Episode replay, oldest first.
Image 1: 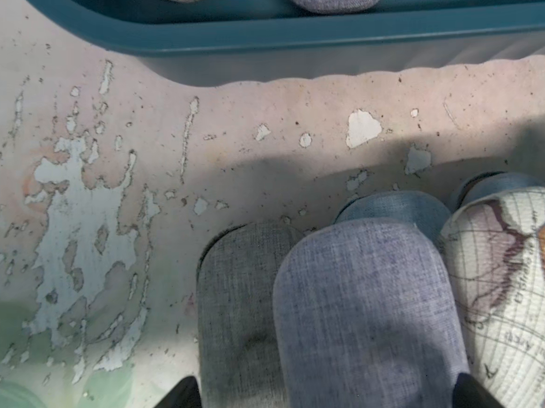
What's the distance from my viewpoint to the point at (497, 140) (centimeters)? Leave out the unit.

15.7

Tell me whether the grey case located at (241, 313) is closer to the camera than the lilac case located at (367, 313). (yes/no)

no

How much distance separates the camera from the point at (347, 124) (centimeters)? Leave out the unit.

16.4

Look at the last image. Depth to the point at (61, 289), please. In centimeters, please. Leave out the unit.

17.4

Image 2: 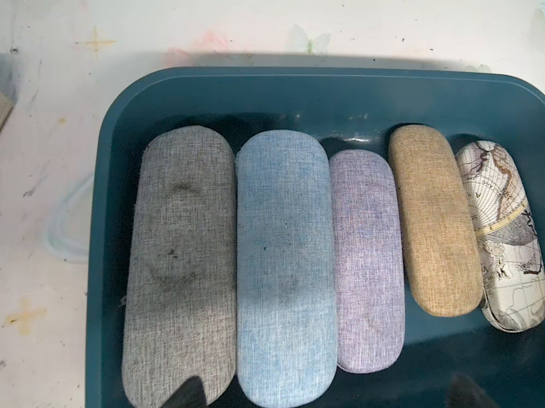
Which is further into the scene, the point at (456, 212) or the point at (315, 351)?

point at (456, 212)

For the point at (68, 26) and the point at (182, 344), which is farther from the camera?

point at (68, 26)

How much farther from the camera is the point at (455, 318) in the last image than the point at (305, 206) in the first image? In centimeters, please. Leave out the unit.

8.7

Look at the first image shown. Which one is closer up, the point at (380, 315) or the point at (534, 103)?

point at (380, 315)

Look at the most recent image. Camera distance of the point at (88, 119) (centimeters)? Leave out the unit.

29.2

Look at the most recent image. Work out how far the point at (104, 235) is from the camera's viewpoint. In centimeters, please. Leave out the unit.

19.6

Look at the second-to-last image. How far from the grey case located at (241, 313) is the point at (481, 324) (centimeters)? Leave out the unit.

9.2

